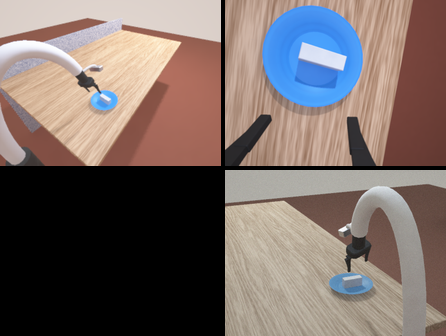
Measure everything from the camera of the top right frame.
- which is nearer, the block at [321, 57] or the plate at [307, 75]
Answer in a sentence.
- The block is closer to the camera.
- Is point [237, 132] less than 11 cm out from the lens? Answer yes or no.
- no
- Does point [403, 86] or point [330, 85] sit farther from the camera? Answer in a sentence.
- It's point [403, 86].
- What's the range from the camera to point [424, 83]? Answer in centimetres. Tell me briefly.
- Around 123.4 cm.
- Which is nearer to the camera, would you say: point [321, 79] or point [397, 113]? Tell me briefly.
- point [321, 79]
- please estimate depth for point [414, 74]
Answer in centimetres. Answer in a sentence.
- Point [414, 74] sits about 118.9 cm away.
